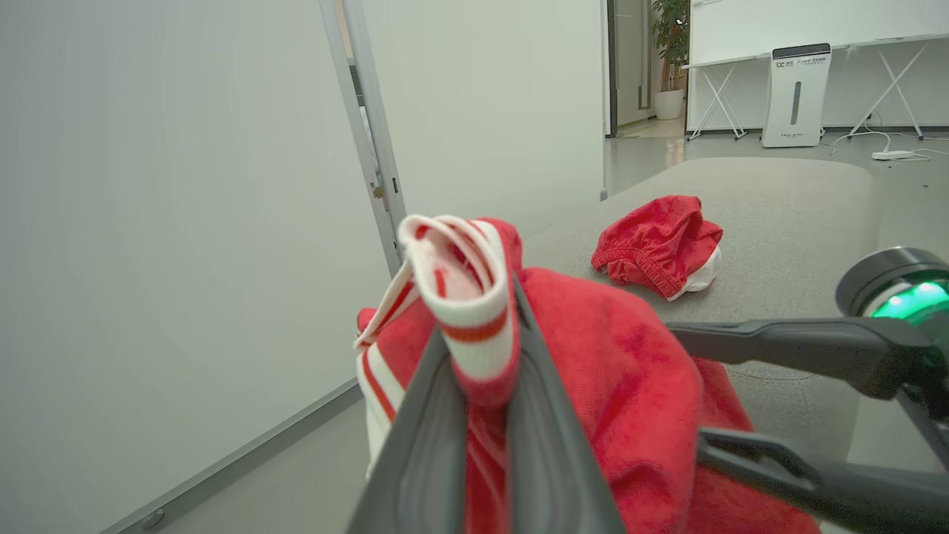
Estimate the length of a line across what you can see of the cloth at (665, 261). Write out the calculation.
Physical size ≈ 12.8 cm
Edge pixels: (634, 210), (684, 291)
Size in pixels = sqrt((684 - 634)^2 + (291 - 210)^2) = 95 px
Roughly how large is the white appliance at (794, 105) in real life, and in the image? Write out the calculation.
Physical size ≈ 69.3 cm
Edge pixels: (790, 146), (802, 46)
Size in pixels = sqrt((802 - 790)^2 + (146 - 46)^2) = 101 px
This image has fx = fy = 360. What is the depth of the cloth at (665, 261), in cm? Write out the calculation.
Depth = focal length * physical size / size in pixels = 360 * 12.8 / 95 = 48.5 cm
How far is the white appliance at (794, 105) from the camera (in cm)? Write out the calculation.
Depth = focal length * physical size / size in pixels = 360 * 69.3 / 101 = 247.0 cm
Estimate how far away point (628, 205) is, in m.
0.812
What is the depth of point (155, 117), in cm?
53.5
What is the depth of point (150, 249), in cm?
55.8
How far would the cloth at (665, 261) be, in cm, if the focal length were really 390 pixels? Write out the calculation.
Depth = focal length * physical size / size in pixels = 390 * 12.8 / 95 = 52.5 cm
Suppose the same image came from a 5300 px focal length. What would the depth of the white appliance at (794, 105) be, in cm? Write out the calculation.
Depth = focal length * physical size / size in pixels = 5300 * 69.3 / 101 = 3636.5 cm
